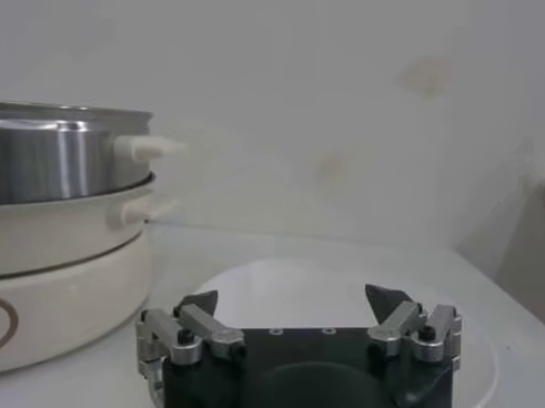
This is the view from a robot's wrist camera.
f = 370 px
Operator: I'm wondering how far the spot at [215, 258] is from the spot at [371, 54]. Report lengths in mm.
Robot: 454
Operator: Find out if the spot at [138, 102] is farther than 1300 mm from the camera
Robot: No
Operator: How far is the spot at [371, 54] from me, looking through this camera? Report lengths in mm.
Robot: 660
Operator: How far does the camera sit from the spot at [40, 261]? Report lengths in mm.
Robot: 297
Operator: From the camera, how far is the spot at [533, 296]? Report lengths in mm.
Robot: 712
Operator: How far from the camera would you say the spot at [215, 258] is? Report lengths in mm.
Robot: 593
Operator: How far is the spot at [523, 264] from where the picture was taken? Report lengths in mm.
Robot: 708
